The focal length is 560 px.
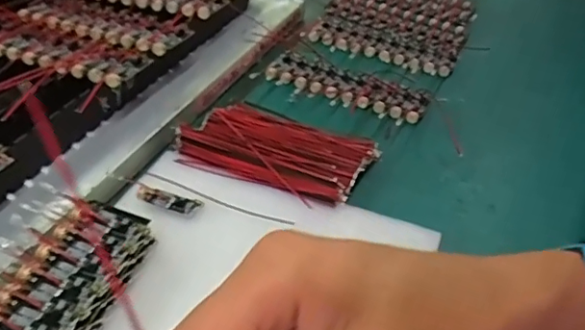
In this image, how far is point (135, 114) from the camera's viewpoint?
0.487 meters

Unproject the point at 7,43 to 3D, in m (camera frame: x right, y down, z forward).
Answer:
(-0.232, -0.099, 0.476)

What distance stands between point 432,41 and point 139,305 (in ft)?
1.348

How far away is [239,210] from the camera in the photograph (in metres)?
0.397

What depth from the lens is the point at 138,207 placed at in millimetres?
395

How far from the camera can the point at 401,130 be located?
49.0 cm

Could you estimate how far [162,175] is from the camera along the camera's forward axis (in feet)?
1.394

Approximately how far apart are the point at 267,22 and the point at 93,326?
0.379 meters

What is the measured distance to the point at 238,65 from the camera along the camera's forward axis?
1.770 feet

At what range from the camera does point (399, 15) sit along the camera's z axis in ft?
2.102

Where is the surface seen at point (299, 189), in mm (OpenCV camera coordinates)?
(6, 17, 408)

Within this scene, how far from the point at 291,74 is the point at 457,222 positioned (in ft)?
0.720

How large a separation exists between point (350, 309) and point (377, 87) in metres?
0.402

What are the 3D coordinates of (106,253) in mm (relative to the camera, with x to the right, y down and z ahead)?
(-108, 52, 338)

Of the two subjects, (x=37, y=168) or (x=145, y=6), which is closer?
(x=37, y=168)

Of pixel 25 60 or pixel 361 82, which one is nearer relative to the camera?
pixel 25 60

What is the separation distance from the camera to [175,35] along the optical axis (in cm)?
49.1

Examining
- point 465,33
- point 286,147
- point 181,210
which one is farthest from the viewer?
point 465,33

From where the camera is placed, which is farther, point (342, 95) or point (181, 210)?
point (342, 95)

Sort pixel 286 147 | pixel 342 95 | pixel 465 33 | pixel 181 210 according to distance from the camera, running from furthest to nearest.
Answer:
1. pixel 465 33
2. pixel 342 95
3. pixel 286 147
4. pixel 181 210

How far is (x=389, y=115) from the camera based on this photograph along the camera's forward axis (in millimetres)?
502

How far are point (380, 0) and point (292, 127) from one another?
0.291m

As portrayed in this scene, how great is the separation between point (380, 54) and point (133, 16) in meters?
0.242
